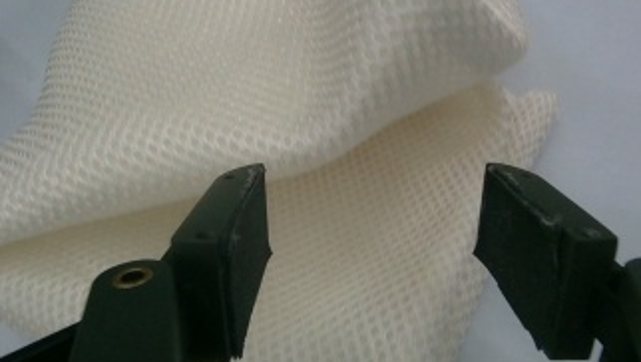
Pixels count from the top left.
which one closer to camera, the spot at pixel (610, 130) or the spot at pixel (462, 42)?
spot at pixel (462, 42)
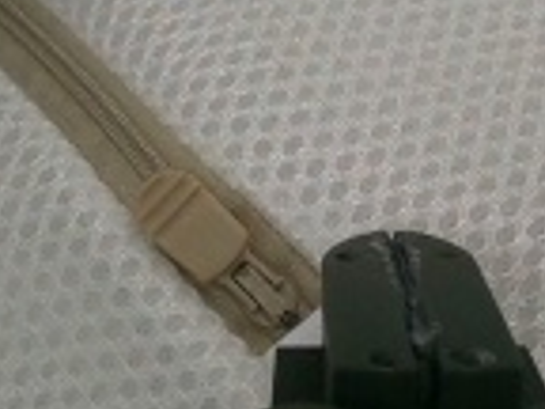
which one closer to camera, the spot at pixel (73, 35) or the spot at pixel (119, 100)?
spot at pixel (119, 100)
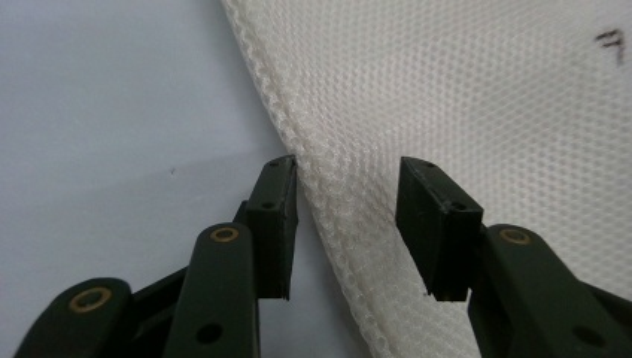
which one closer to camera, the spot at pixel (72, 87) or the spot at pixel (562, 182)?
spot at pixel (72, 87)
